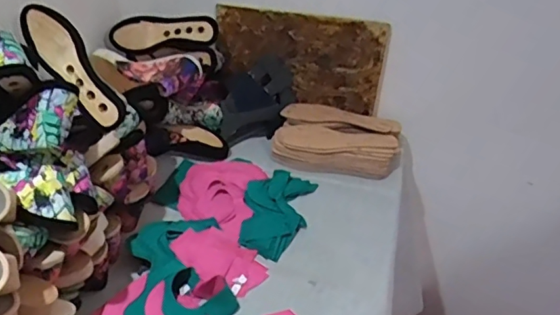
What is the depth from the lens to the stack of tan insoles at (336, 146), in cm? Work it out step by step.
Opposite edges: (273, 134), (400, 153)
Actual size across the view ≈ 28.2 cm
Size in the image = √((400 − 273)² + (153 − 134)²) = 128 px
Focal length ≈ 520 px
Depth = focal length × actual size ÷ size in the image = 520 × 28.2 ÷ 128 = 114.6 cm
